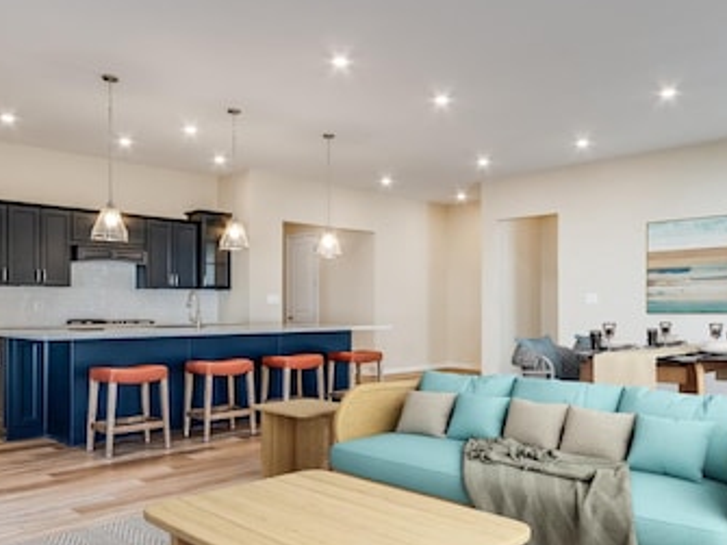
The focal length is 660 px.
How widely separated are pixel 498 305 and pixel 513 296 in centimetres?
37

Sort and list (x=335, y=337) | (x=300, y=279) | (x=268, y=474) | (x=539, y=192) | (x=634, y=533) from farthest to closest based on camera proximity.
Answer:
(x=300, y=279)
(x=539, y=192)
(x=335, y=337)
(x=268, y=474)
(x=634, y=533)

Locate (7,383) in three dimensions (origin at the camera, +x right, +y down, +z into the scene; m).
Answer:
(-2.88, 0.91, 5.53)

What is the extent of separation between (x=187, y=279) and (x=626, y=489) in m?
7.03

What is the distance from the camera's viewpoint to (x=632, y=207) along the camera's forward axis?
7792mm

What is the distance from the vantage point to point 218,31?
4474 mm

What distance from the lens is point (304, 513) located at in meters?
2.22

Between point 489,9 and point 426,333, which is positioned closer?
point 489,9

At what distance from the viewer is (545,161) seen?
813 cm

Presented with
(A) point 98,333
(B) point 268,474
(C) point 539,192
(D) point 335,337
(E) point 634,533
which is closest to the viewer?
(E) point 634,533

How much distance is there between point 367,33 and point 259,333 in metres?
3.01

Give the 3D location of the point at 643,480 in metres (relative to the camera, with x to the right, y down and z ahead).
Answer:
(1.15, 0.85, 2.59)

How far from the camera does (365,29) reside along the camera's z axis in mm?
4372

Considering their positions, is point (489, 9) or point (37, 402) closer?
point (489, 9)

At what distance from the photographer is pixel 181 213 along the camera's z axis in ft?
29.1

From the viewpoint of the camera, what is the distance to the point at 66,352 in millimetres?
5492

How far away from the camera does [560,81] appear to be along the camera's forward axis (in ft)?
17.3

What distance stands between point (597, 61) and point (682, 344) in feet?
8.76

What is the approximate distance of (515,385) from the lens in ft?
11.5

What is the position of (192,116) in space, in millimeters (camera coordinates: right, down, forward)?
(-1570, -1428, 6360)

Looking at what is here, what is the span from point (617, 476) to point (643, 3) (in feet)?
9.46

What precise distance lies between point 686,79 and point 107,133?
218 inches
